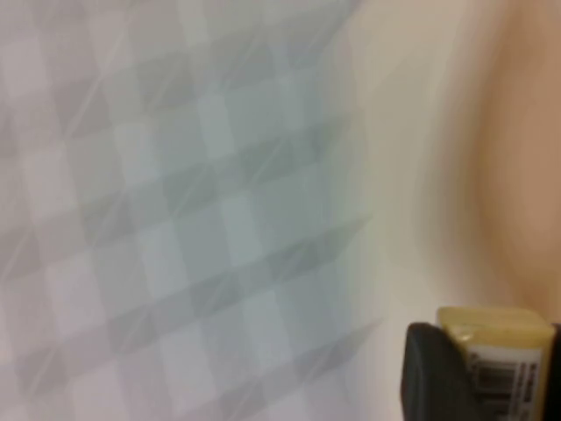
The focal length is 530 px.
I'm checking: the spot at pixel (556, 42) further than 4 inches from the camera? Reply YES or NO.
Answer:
YES
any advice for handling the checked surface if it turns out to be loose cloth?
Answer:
Touch it lightly and don't drag across it, so it doesn't bunch up.
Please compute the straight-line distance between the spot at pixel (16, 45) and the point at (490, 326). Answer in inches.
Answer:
about 11 inches
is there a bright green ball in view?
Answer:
no, no green ball
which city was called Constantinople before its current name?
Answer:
Istanbul
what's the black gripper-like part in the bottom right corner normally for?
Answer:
gripping and holding things
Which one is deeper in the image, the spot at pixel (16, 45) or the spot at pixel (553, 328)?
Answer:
the spot at pixel (16, 45)
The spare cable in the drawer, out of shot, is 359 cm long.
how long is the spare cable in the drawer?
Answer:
359 cm
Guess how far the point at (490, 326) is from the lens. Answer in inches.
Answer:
about 4 inches
